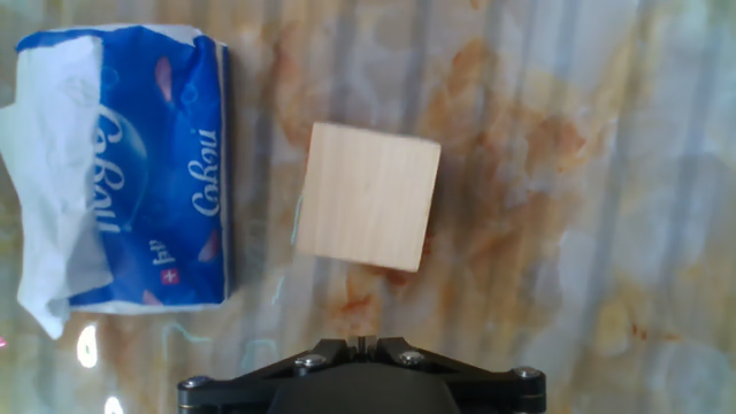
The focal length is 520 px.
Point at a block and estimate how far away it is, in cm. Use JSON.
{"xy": [372, 168], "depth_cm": 23.7}
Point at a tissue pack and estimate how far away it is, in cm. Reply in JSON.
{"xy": [144, 178], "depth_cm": 25.7}
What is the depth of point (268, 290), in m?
0.31
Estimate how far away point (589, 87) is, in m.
0.29
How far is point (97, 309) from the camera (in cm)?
26.8
